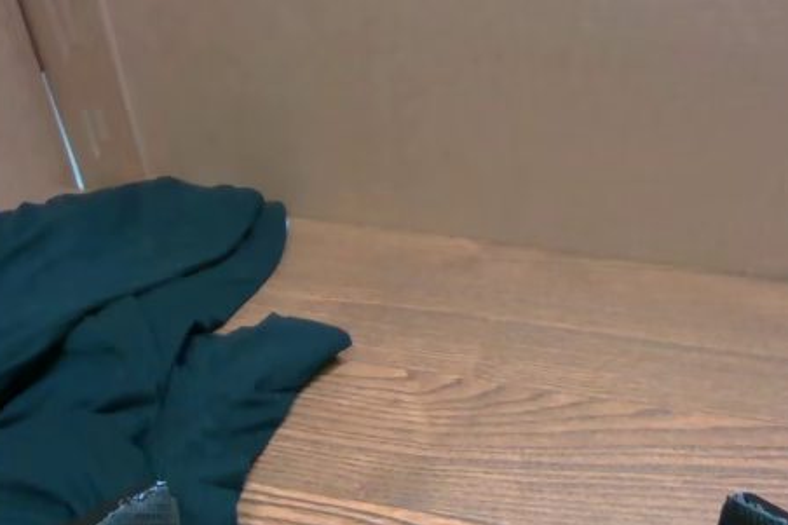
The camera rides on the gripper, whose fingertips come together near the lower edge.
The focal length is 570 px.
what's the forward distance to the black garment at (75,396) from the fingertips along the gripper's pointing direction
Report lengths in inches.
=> roughly 7.7 in
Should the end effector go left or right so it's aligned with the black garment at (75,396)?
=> left
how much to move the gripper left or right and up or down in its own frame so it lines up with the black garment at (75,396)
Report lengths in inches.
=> left by 8.4 in, then down by 4.4 in
